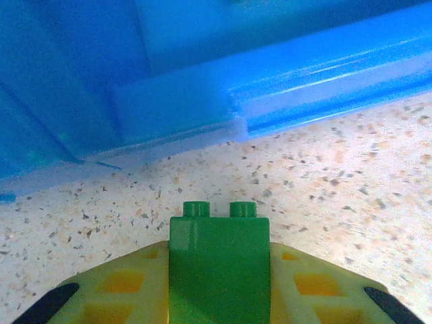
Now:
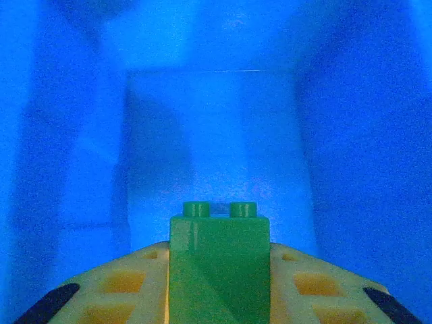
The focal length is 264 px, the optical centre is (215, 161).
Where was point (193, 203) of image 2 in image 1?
moved
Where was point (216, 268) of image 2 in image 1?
moved
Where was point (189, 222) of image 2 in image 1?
moved
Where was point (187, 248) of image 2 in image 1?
moved
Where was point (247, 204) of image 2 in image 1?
moved
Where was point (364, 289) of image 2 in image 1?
on the gripper
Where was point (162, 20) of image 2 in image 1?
out of view
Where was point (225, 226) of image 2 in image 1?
moved
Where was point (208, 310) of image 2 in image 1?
moved
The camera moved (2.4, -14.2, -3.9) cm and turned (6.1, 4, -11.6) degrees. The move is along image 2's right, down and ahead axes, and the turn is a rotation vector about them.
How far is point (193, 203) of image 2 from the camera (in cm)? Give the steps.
Match in image 1: it moved, so can't triangulate
Estimated depth ≈ 8.6 cm
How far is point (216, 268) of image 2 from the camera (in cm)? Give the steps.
Match in image 1: it moved, so can't triangulate
Estimated depth ≈ 7.8 cm
